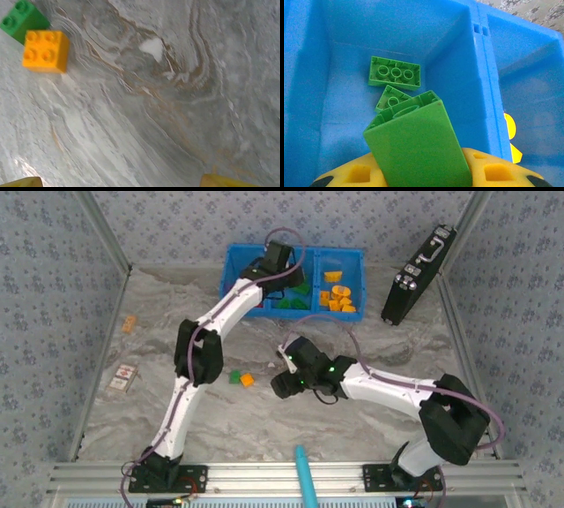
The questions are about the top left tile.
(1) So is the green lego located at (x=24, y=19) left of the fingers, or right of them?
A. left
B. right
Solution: A
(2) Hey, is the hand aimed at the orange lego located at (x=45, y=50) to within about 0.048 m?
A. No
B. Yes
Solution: A
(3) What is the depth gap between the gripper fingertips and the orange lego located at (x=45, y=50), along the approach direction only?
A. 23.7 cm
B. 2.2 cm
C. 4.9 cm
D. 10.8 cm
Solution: D
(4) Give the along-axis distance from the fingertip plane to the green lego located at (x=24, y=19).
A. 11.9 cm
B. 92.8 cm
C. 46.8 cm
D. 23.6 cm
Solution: A
